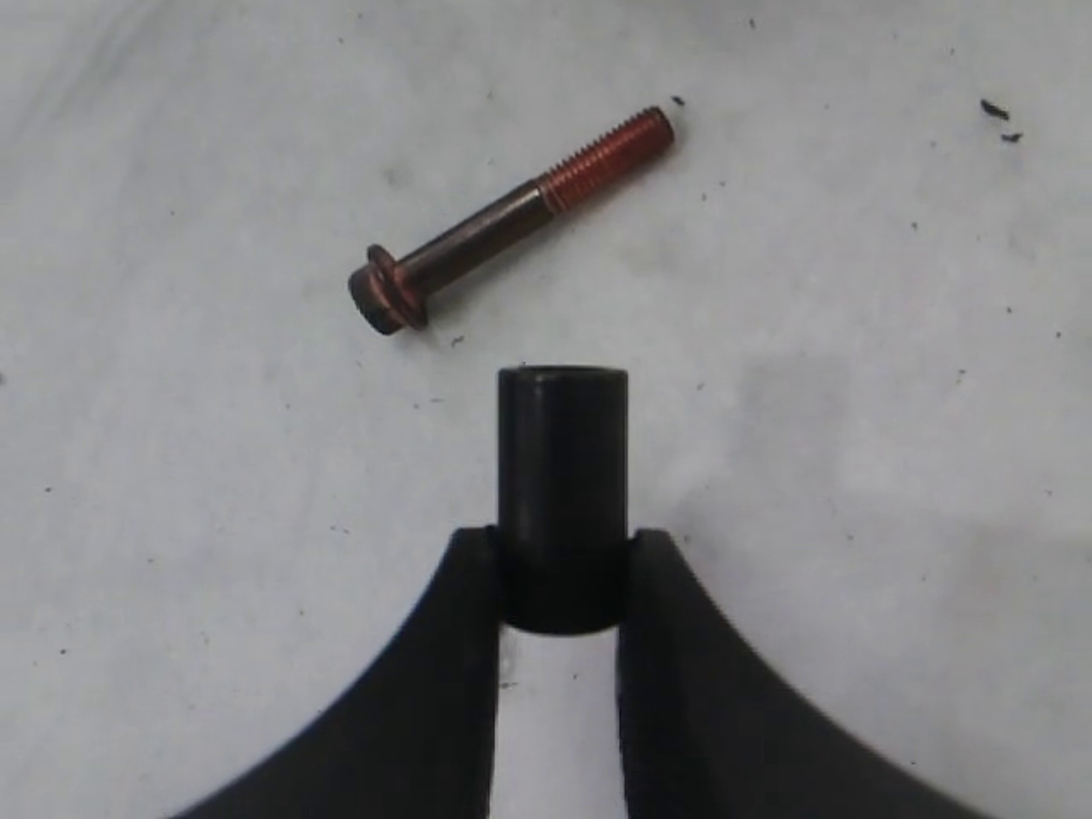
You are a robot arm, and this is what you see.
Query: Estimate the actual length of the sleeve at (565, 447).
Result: 1.4 inches
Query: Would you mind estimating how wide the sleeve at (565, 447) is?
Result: 0.7 inches
